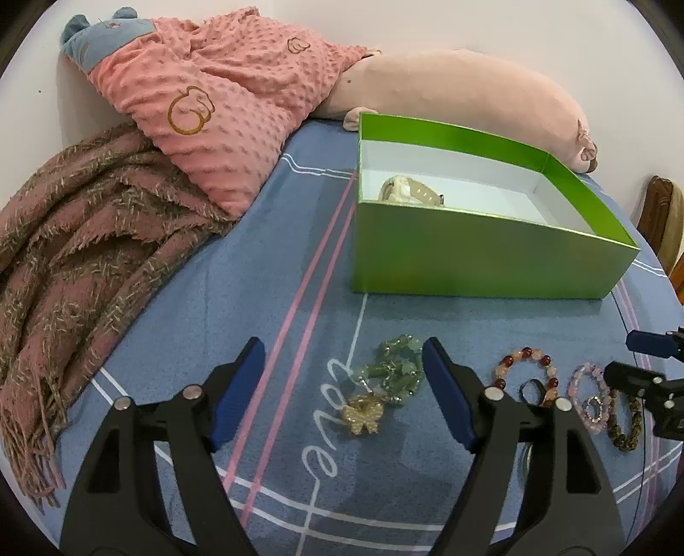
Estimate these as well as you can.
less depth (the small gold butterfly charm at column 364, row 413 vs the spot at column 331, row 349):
small gold butterfly charm at column 364, row 413
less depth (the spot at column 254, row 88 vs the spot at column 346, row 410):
spot at column 346, row 410
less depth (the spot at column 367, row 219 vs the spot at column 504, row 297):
spot at column 367, row 219
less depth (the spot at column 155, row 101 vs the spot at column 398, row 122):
spot at column 155, row 101
